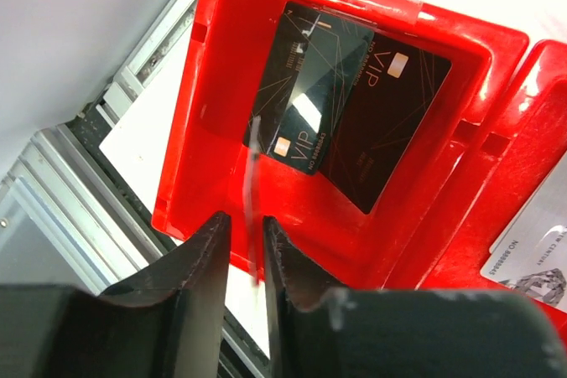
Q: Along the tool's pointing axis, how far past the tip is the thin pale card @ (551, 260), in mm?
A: 11 mm
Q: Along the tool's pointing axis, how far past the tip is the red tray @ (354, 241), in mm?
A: 40 mm
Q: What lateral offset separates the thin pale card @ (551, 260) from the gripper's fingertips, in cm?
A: Right by 16.6 cm
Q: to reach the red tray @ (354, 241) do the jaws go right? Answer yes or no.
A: Yes
